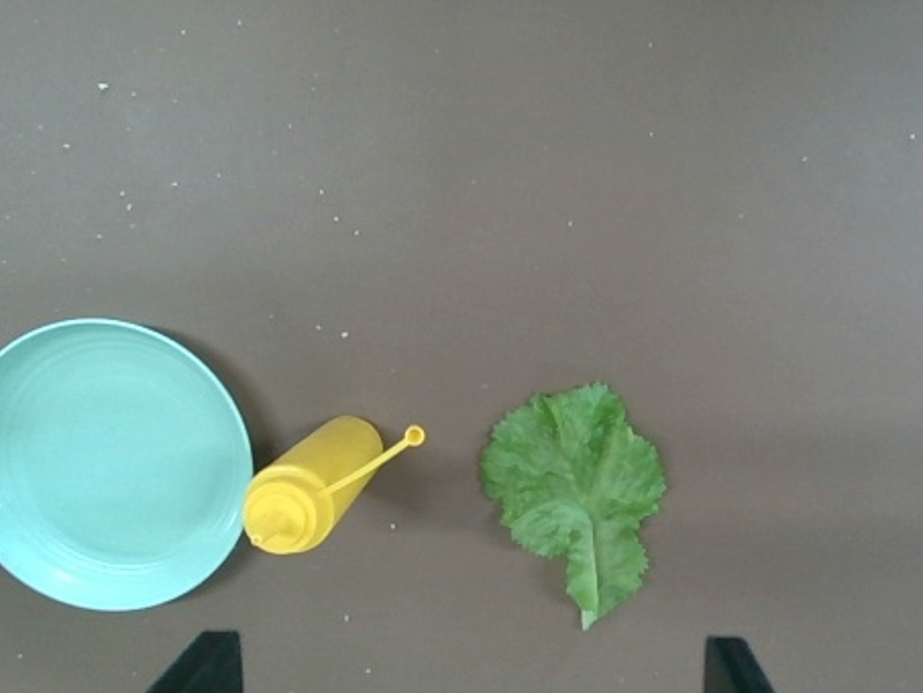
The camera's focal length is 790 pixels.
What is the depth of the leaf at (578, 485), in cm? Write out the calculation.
Actual size ≈ 14.4 cm
Opposite edges: (521, 406), (642, 573)
Size in the image = √((642 − 521)² + (573 − 406)²) = 206 px
Distance = focal length × actual size / size in the image = 790 × 14.4 / 206 = 55.2 cm
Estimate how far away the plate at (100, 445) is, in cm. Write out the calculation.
Actual size ≈ 19.7 cm
Opposite edges: (75, 603), (127, 323)
Size in the image = √((127 − 75)² + (603 − 323)²) = 285 px
Distance = focal length × actual size / size in the image = 790 × 19.7 / 285 = 54.6 cm
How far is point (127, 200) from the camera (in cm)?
51.9
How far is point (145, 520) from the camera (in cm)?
54.3
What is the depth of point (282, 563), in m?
0.553
